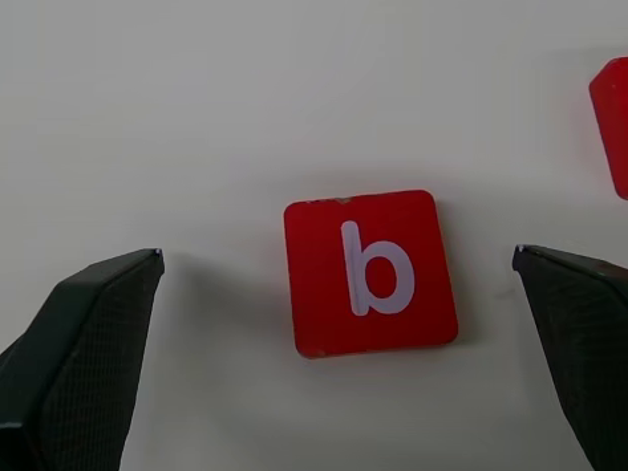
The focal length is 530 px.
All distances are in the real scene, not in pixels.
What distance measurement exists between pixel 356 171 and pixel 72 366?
75 mm

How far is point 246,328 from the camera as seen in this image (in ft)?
0.358

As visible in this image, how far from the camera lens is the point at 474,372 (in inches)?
4.23

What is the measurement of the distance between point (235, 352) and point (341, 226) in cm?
3.4

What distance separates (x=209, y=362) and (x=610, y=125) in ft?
0.332

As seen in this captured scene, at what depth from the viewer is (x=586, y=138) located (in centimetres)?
12.3

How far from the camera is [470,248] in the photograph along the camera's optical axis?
0.378 feet

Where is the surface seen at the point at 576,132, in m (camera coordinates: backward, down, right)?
(-0.123, -0.024, 0.061)

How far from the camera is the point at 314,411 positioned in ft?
0.344

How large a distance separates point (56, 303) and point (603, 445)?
7.9cm

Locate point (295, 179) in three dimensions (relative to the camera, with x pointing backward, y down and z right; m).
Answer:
(-0.118, -0.013, -0.004)

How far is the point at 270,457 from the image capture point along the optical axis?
0.328 feet

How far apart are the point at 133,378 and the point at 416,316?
52mm

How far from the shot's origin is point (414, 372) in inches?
4.27

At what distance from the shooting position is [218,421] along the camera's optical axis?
0.330 ft

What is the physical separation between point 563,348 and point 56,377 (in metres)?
0.075

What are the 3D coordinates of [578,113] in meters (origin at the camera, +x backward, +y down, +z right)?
(-0.124, -0.029, 0.062)

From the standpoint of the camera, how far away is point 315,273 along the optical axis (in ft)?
0.334
